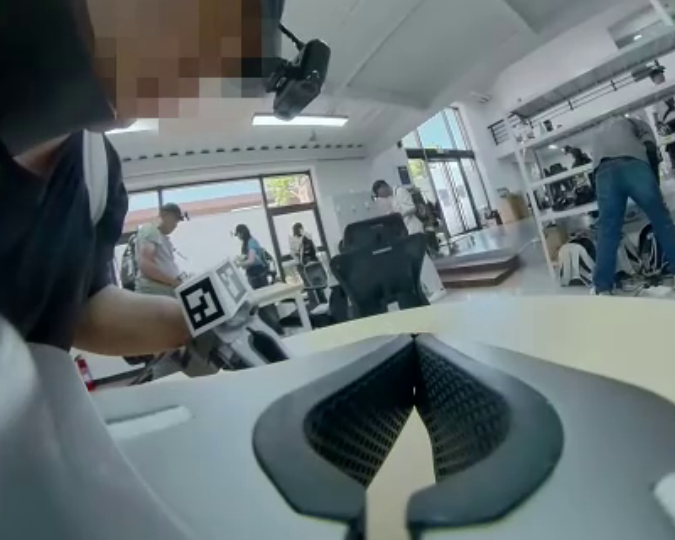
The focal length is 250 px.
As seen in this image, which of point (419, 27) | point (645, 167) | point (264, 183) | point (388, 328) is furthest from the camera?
point (264, 183)

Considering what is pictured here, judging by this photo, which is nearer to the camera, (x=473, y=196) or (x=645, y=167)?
(x=645, y=167)

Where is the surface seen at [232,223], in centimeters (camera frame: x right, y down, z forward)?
(-182.1, -73.2, 439.3)

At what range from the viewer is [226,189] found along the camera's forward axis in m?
4.330

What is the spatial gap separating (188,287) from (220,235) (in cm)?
442.0

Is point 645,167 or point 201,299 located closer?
point 201,299

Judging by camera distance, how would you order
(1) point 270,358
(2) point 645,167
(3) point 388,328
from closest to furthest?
(1) point 270,358 → (3) point 388,328 → (2) point 645,167

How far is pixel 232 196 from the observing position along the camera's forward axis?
4366 millimetres

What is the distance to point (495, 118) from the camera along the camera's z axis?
12.957 ft

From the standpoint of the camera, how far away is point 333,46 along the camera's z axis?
1.967 m

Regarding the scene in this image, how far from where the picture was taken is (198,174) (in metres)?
3.978

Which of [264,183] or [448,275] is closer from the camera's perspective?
[448,275]

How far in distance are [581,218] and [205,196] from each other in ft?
18.511

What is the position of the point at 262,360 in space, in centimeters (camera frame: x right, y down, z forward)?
(-10.0, 11.9, 34.9)

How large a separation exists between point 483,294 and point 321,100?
3.036 m

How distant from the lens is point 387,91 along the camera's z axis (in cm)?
291.1

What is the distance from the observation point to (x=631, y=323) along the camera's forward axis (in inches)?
6.63

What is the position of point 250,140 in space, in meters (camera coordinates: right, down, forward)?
(-1.446, -1.922, 3.722)

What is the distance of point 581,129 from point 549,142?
0.382 m

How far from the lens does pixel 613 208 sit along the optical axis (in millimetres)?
973

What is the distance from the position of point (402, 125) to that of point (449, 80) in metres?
1.145

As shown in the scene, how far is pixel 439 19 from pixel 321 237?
3959 millimetres

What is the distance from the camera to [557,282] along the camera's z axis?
187.6cm
